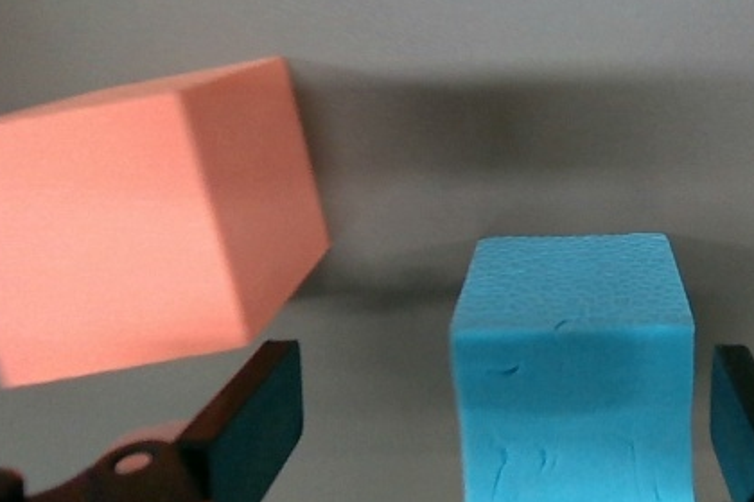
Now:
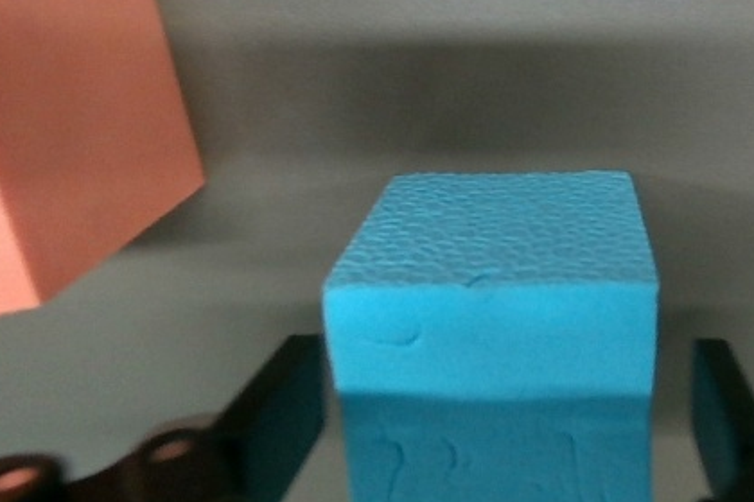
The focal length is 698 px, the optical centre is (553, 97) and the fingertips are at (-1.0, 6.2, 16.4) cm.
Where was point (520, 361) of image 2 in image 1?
[593, 385]
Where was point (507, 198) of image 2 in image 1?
[571, 257]
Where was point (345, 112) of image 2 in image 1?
[439, 188]
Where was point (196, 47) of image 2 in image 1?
[326, 143]
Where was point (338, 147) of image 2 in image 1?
[431, 216]
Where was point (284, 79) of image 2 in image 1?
[392, 165]
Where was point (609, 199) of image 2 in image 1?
[652, 258]
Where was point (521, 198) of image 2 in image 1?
[583, 257]
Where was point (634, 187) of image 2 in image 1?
[670, 246]
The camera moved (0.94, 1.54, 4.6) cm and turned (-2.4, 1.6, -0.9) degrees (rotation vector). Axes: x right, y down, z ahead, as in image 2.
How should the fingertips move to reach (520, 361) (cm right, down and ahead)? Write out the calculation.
Same point in image 1: (593, 385)
Lens distortion: small
Without the rotation = (593, 385) rotated by (2.4, -1.6, 0.9) degrees = (569, 351)
Disparity in x = 569 - 520 = 49 px
Pixels from centre = 569 - 553 = 16 px
Depth = (focal length · move right - pixels from centre · move ahead) / disparity = (698 · 0.94 - 16 · 4.6) / 49 = (656.12 - 73.6) / 49 = 582.52 / 49 = 11.9 cm
Right of the camera = (x - centre x) · depth / focal length = (520 - 553) · 11.9 / 698 = -0.6 cm
Down from the camera = (y - centre y) · depth / focal length = (361 - 97) · 11.9 / 698 = 4.5 cm
From the fingertips = (right, down, depth) - fingertips = (-0.6, 4.5, 11.9) - (-1.0, 6.2, 16.4) = (0.4, -1.7, -4.5) cm
Between the fingers? no
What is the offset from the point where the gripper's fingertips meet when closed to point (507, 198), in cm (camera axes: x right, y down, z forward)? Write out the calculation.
Same point in image 1: (571, 257)
Lens distortion: small
Without the rotation = (571, 257) rotated by (2.4, -1.6, 0.9) degrees = (549, 227)
Disparity in x = 549 - 507 = 42 px
Pixels from centre = 549 - 553 = -4 px
Depth = (focal length · move right - pixels from centre · move ahead) / disparity = (698 · 0.94 - (-4) · 4.6) / 42 = (656.12 - (-18.4)) / 42 = 674.52 / 42 = 16.1 cm
Right of the camera = (x - centre x) · depth / focal length = (507 - 553) · 16.1 / 698 = -1.1 cm
Down from the camera = (y - centre y) · depth / focal length = (198 - 97) · 16.1 / 698 = 2.3 cm
From the fingertips = (right, down, depth) - fingertips = (-1.1, 2.3, 16.1) - (-1.0, 6.2, 16.4) = (-0.1, -3.9, -0.3) cm
Between the fingers? no
